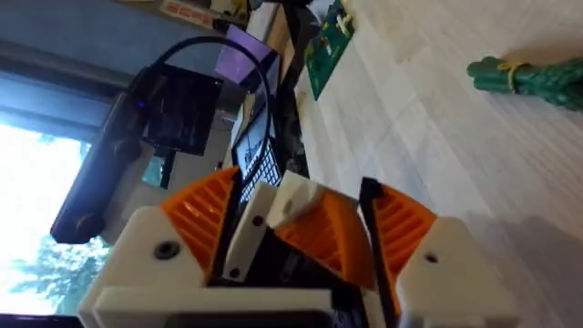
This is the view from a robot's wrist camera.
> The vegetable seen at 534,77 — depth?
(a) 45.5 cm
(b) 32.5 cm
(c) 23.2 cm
(c)
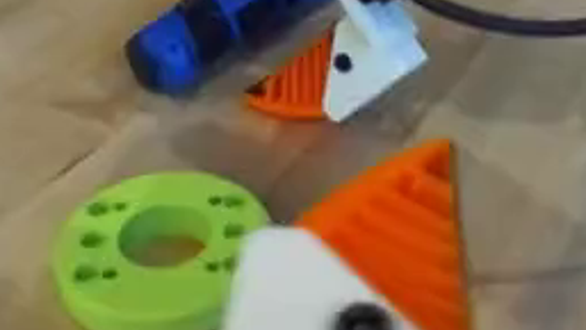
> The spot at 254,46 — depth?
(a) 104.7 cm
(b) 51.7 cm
(b)
